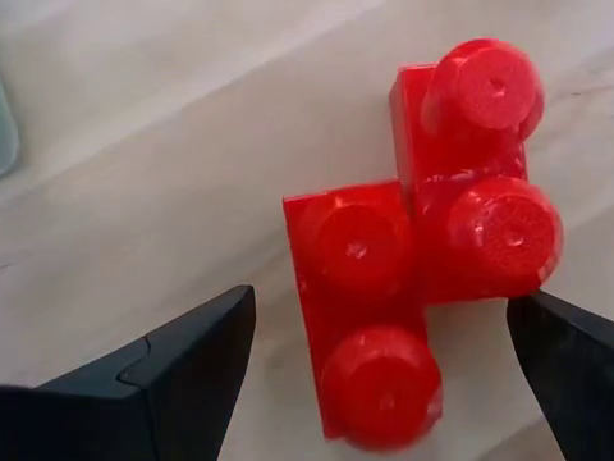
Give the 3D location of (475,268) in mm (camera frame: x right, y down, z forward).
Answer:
(34, 8, 80)

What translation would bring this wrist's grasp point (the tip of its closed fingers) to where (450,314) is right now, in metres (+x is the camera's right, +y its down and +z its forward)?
(0.022, 0.005, 0.011)

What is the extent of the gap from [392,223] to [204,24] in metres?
0.09

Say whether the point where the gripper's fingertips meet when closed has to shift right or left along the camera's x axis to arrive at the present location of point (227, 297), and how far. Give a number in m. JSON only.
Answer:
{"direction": "left", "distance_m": 0.039}

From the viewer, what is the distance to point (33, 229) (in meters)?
0.13

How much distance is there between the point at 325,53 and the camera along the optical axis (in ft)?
0.41

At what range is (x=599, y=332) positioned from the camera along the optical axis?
72 millimetres

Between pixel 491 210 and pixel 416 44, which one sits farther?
pixel 416 44

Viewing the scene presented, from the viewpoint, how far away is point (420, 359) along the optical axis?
0.269 feet

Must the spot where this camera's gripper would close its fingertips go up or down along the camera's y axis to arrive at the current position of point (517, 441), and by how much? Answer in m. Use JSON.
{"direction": "down", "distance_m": 0.043}

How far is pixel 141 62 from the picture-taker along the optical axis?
12.8cm

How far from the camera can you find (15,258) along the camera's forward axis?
0.13 m

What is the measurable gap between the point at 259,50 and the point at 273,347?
0.290 ft

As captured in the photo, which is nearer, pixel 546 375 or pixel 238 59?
pixel 546 375

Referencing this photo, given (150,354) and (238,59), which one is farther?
(238,59)

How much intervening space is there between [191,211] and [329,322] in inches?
2.26

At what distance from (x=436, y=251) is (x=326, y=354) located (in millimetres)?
33

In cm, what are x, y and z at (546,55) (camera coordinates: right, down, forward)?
(7.5, -5.4, 12.2)

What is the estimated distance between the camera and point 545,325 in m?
0.08

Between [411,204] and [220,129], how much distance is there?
6.3 centimetres

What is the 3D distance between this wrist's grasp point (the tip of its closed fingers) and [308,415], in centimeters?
4.1

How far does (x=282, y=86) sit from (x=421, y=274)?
0.237 ft

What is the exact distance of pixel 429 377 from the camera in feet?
0.27

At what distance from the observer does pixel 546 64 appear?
12.2 cm

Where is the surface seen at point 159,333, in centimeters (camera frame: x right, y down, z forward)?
(-2.7, 1.9, 7.8)
